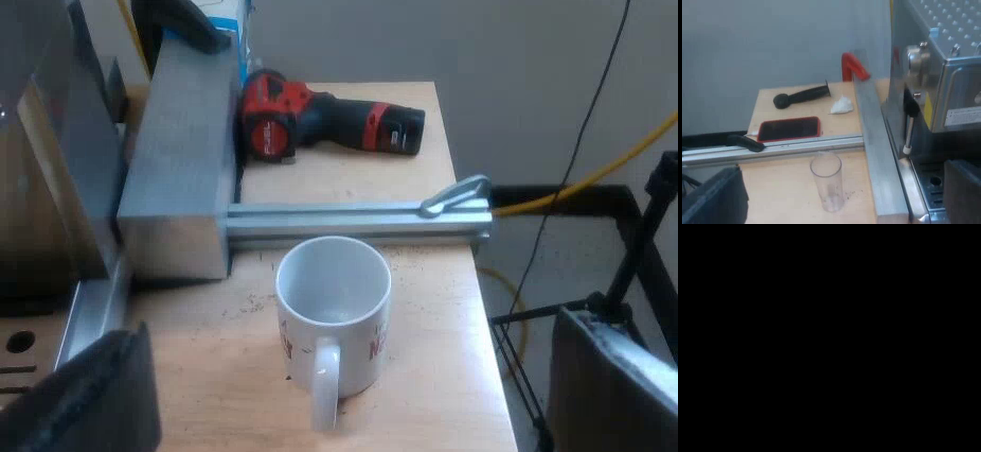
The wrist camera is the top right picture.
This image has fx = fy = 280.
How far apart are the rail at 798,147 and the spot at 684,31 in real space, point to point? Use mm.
around 900 millimetres

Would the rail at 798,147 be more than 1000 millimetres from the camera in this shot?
no

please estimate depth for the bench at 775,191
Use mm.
around 568 millimetres

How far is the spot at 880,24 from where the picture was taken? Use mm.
around 1213 millimetres

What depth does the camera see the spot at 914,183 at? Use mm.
around 491 millimetres

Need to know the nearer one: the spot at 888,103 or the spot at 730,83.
the spot at 888,103

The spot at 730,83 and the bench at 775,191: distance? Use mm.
around 938 millimetres

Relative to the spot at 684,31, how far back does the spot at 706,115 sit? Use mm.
around 294 millimetres

